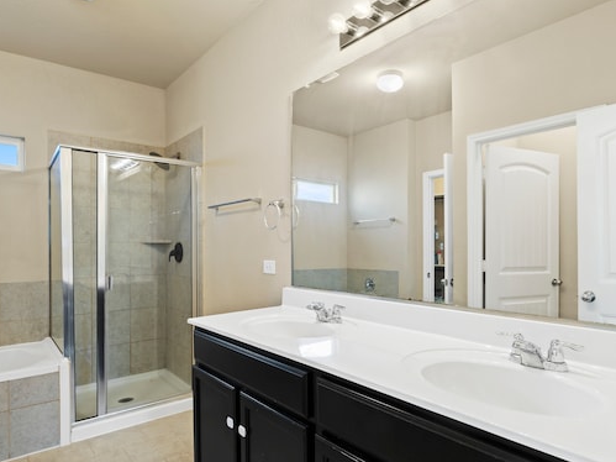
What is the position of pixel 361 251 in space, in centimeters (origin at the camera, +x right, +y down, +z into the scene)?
(27, 10, 193)

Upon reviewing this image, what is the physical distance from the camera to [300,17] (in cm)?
222

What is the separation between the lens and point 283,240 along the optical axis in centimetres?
234

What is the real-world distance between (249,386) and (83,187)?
2.08 m

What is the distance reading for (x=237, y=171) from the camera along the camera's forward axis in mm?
2801

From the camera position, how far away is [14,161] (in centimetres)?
328

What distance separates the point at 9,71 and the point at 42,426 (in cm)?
268

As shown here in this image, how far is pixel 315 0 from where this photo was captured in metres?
2.11

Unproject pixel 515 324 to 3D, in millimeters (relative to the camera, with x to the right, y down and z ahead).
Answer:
(672, 302, 1224)

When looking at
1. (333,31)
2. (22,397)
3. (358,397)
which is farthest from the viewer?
(22,397)

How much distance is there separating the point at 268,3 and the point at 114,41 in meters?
1.31

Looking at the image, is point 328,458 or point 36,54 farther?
point 36,54

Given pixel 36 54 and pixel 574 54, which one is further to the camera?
pixel 36 54

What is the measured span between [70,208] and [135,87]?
157 cm

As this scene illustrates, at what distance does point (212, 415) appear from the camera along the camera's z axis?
1.70m

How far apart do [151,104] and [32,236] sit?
1.57m

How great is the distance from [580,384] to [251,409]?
1068mm

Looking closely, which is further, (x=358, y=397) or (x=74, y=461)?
(x=74, y=461)

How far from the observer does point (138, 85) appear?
380 cm

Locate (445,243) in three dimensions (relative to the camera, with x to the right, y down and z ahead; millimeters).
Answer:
(540, 52, 1511)

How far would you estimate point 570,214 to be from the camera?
114 cm

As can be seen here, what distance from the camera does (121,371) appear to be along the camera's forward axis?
9.99ft

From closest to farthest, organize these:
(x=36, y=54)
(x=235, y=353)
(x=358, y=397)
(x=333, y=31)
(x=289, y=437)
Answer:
(x=358, y=397), (x=289, y=437), (x=235, y=353), (x=333, y=31), (x=36, y=54)
